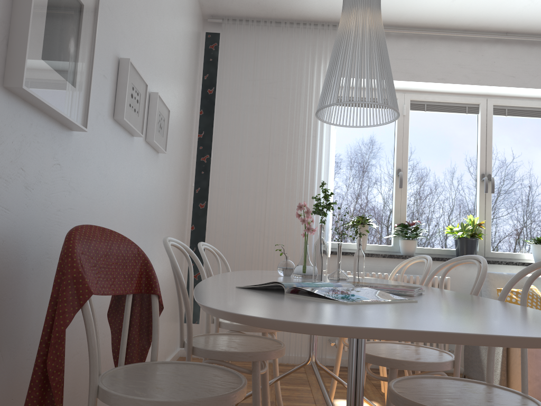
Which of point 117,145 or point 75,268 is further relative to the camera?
point 117,145

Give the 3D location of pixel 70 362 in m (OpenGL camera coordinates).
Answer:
(-0.73, -0.55, -1.71)

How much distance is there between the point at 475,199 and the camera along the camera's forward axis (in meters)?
4.24

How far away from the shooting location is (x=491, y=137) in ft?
14.0

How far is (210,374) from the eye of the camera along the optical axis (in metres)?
1.37

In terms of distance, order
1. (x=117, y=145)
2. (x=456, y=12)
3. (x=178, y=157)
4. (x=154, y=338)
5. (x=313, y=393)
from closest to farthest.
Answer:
1. (x=154, y=338)
2. (x=117, y=145)
3. (x=313, y=393)
4. (x=178, y=157)
5. (x=456, y=12)

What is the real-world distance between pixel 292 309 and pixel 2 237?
85 cm

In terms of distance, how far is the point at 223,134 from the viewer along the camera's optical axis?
12.9 ft

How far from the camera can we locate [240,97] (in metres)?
3.98

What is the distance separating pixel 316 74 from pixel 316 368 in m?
2.64

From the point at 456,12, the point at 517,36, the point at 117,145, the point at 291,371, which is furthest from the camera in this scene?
the point at 517,36

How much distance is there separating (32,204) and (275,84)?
9.64 feet

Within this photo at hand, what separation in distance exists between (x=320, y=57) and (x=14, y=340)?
3.39 m

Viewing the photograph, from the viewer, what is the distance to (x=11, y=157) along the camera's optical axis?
125 centimetres

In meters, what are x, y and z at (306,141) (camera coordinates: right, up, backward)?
(0.30, 0.58, -3.94)

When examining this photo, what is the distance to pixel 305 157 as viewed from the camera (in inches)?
155

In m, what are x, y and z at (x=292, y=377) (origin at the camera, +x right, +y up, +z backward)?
(0.16, -1.20, -3.40)

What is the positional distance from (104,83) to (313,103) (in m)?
2.39

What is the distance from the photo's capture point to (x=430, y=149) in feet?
14.1

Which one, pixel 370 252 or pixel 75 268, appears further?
pixel 370 252

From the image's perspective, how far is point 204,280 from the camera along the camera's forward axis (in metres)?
1.51

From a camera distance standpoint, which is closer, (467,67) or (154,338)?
(154,338)

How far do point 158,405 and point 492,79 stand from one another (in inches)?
159
